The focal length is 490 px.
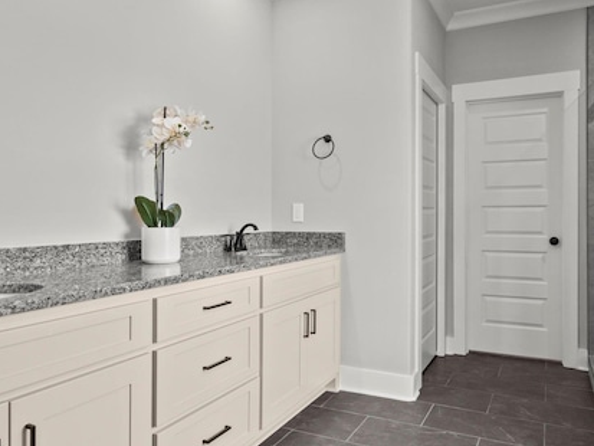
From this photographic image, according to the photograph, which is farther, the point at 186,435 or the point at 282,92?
the point at 282,92

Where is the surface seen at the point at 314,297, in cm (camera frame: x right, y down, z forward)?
(10, 40, 273)

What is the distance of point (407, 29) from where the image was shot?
2.86 meters

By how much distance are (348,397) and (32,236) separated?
6.42 feet

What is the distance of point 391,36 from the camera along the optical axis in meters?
2.91

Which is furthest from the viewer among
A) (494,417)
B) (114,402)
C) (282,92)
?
(282,92)

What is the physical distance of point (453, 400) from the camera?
2.90 m

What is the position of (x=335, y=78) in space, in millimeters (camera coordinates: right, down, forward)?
(258, -944, 3111)

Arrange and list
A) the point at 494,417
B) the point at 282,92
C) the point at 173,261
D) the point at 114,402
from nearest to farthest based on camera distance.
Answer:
1. the point at 114,402
2. the point at 173,261
3. the point at 494,417
4. the point at 282,92

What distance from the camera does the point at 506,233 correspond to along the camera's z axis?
3.71m

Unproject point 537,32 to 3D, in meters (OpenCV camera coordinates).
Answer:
(1.83, -1.45, 3.47)

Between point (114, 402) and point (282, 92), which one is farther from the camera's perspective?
point (282, 92)

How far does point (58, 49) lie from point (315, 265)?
1.59 metres

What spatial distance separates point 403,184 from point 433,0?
56.7 inches

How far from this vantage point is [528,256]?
363 centimetres

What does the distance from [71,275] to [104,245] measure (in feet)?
0.99

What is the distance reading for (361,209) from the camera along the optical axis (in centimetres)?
305

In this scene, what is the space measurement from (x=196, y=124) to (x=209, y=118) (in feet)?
1.69

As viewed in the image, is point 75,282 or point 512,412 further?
point 512,412

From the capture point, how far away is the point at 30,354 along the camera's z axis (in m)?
1.34

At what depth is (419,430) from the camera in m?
2.51

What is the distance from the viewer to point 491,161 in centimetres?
372

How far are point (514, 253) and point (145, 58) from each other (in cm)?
293
